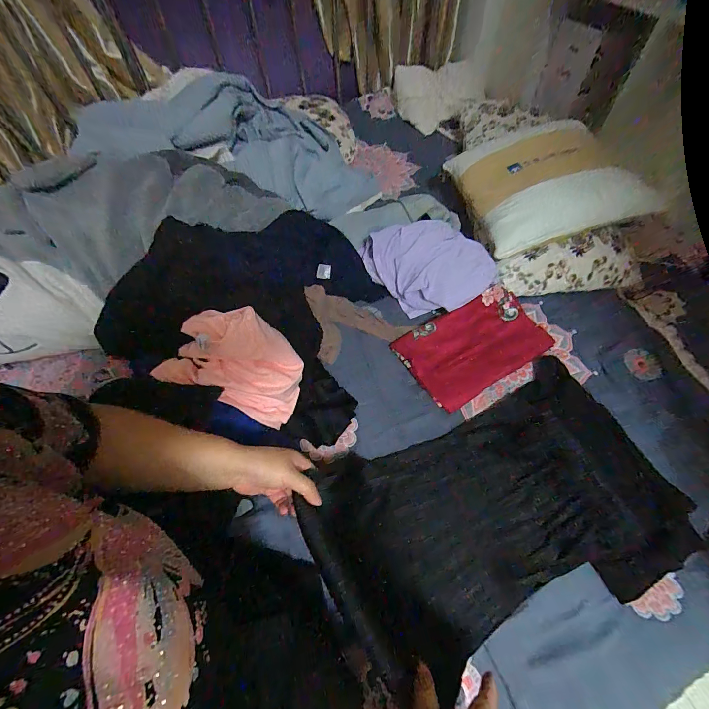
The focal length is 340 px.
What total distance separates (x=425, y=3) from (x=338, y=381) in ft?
4.444

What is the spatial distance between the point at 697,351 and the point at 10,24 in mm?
1736

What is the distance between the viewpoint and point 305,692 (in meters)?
0.356

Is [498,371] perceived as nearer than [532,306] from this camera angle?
Yes

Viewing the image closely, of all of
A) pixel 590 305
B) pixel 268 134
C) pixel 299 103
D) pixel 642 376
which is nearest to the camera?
pixel 642 376

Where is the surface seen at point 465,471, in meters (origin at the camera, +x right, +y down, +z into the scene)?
(0.180, 0.190, 0.544)

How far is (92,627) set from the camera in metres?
0.190

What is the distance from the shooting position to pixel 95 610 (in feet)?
0.634

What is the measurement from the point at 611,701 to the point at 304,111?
1483 millimetres

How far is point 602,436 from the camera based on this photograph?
0.513 m

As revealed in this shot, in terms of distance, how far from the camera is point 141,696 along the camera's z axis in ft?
0.633

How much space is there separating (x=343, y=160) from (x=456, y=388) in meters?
0.841

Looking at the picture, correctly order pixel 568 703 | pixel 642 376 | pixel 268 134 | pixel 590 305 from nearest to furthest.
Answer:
1. pixel 568 703
2. pixel 642 376
3. pixel 590 305
4. pixel 268 134

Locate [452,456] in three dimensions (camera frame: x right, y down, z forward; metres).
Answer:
(0.167, 0.173, 0.570)

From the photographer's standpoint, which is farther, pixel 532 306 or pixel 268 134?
pixel 268 134

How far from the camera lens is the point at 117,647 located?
0.196m

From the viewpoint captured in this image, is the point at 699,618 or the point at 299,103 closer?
the point at 699,618

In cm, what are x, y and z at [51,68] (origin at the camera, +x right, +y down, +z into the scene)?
(-84.3, -79.7, 93.7)

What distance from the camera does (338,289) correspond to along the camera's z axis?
78.0cm

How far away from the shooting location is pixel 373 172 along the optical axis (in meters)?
1.080

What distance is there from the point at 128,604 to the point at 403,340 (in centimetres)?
58.8

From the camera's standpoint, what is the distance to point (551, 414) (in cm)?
57.3

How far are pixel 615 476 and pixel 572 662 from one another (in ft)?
0.863
